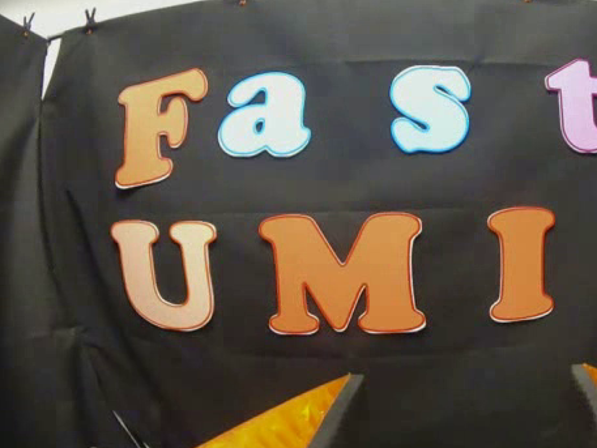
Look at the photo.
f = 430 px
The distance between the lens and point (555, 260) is 0.870 meters.
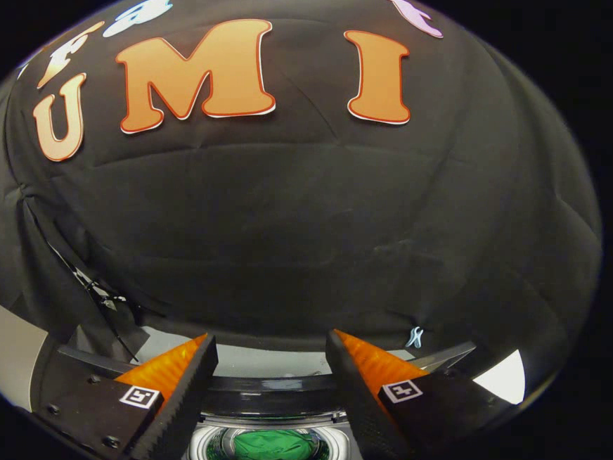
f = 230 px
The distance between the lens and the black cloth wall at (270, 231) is 0.637 meters.
